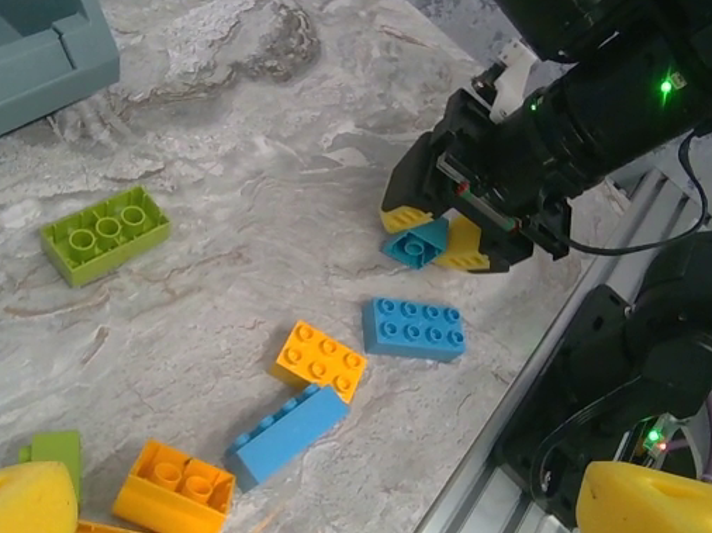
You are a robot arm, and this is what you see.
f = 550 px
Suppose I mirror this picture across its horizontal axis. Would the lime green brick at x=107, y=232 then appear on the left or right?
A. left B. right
A. left
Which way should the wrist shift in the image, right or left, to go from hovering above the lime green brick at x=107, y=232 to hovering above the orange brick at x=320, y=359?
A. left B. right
B. right
